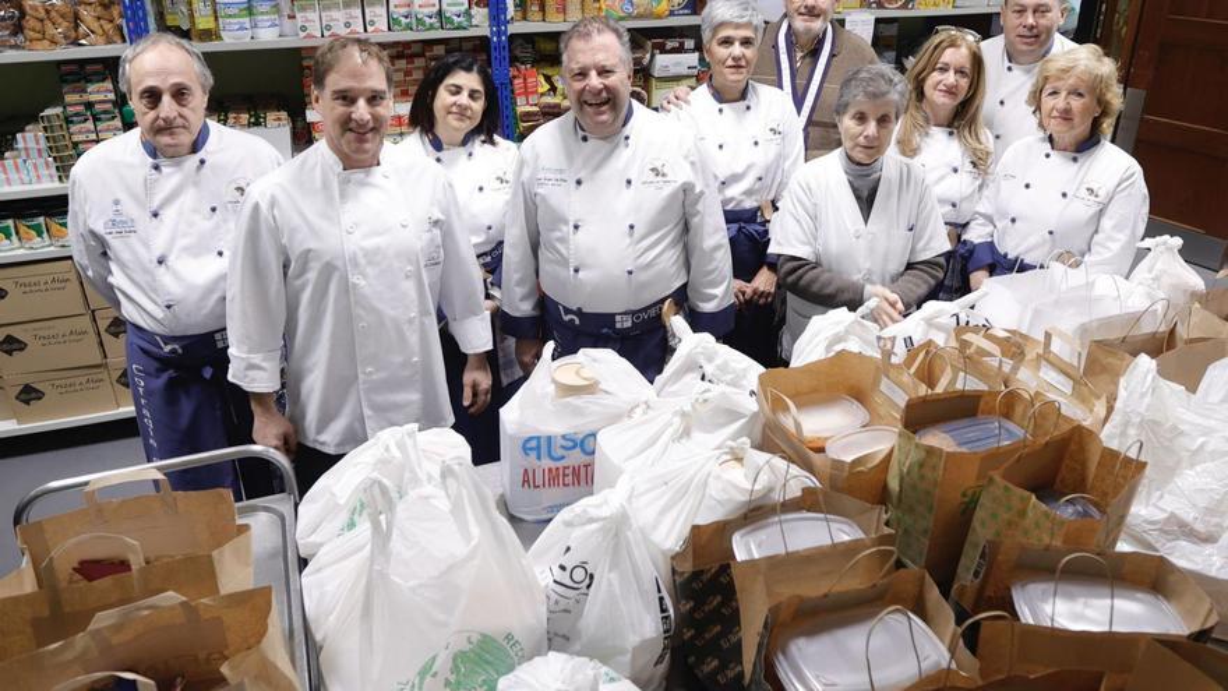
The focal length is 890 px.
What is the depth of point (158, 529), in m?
1.29
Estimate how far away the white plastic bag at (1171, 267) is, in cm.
206.2
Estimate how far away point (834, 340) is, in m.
1.89
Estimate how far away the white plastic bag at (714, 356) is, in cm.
169.9
